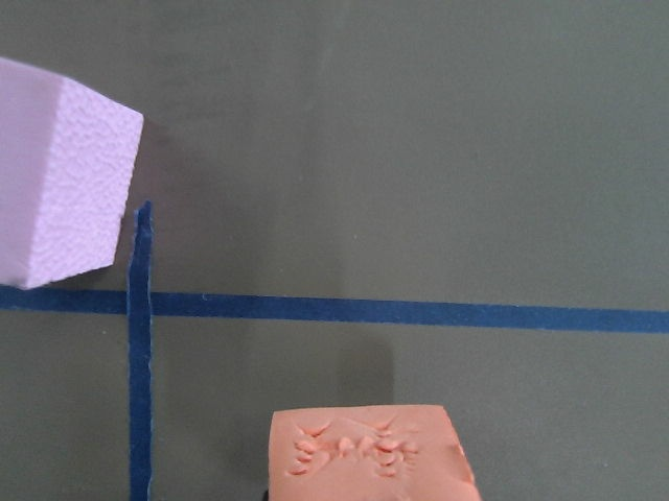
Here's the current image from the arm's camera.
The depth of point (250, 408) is 20.2 centimetres.
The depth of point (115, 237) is 19.0 centimetres.
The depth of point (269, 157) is 19.2 centimetres.
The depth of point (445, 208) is 19.6 centimetres.
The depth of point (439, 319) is 20.1 centimetres.
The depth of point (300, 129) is 19.1 centimetres.
